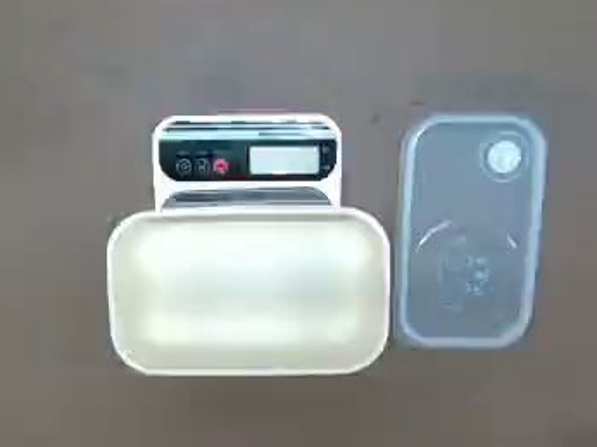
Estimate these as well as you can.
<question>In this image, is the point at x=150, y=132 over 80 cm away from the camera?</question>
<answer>No.</answer>
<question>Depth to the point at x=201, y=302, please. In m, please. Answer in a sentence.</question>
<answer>The point at x=201, y=302 lies at roughly 0.52 m from the camera.</answer>
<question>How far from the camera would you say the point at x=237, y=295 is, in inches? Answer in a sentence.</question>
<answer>The camera sees the point at x=237, y=295 at a depth of 20 in.</answer>
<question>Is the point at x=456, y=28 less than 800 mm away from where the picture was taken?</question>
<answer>Yes.</answer>
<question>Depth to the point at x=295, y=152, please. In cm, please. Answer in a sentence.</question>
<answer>Seen from the camera, the point at x=295, y=152 lies at a depth of 54 cm.</answer>
